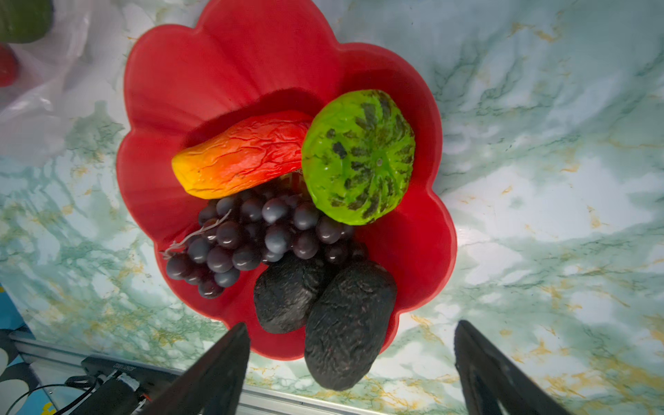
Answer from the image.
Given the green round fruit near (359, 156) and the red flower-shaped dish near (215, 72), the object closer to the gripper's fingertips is the green round fruit.
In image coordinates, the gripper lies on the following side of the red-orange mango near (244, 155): right.
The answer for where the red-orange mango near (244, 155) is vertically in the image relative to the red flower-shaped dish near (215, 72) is down.
